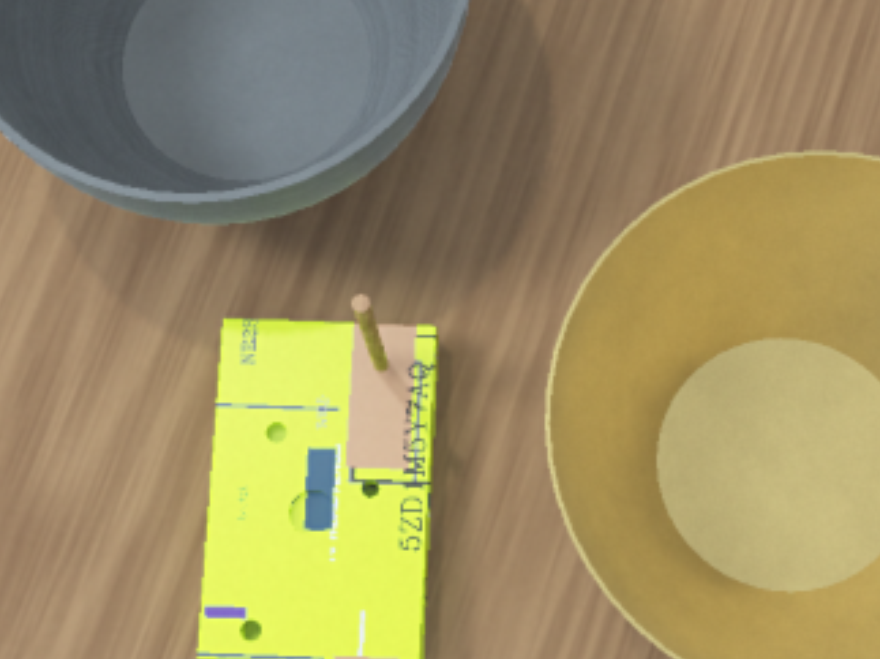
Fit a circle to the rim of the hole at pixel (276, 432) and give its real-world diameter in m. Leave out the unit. 0.007
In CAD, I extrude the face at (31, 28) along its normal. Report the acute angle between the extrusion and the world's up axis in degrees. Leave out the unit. 61
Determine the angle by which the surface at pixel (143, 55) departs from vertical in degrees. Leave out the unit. 90
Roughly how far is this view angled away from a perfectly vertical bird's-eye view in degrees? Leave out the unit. 16
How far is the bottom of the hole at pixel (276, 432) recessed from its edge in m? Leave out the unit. 0.004
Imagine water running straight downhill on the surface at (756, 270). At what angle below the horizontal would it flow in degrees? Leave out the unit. 57
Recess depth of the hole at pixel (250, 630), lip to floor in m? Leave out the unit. 0.008
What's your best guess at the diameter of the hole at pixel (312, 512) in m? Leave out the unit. 0.014
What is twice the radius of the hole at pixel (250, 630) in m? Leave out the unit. 0.007
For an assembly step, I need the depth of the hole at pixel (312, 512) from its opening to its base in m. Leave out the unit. 0.003
